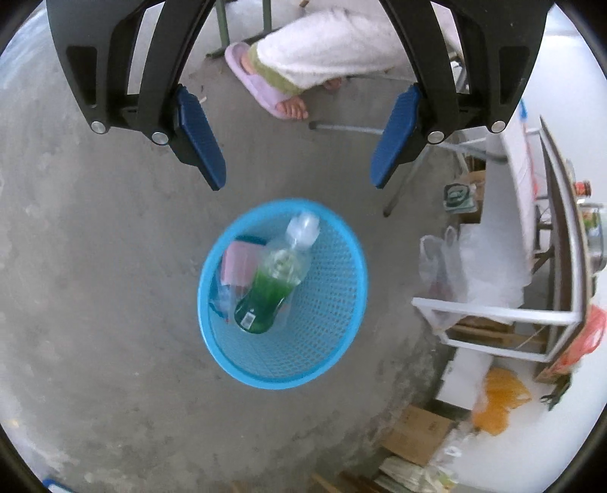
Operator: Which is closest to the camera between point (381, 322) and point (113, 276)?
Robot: Point (113, 276), it seems.
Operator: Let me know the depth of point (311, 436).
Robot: 53.5cm or so.
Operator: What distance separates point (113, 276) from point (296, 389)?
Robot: That's roughly 48.8cm.
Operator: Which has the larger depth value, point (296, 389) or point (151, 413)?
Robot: point (296, 389)
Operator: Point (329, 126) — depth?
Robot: Its depth is about 53.0cm.
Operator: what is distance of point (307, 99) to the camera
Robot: Close to 49.3cm.
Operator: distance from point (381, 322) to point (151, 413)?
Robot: Best guess: 68.7cm.
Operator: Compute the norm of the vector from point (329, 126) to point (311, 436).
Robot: Looks like 88.9cm.
